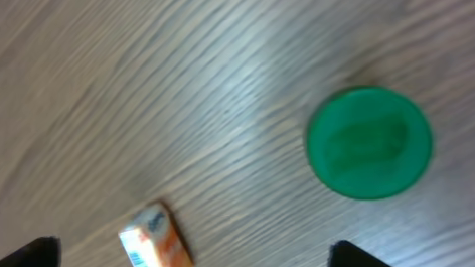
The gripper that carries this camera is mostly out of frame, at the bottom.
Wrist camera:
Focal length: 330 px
Measured along the approach axis, the fingertips are short of the green lid at x=369, y=140 by 94 millimetres.
Projected onto the approach axis, the distance from the fingertips to the orange-and-white packet at x=152, y=242 comes to 145 millimetres.
The side of the gripper that the orange-and-white packet at x=152, y=242 is on is the left.
To line the gripper up with the green lid at x=369, y=140, it needs to move 98 millimetres right.
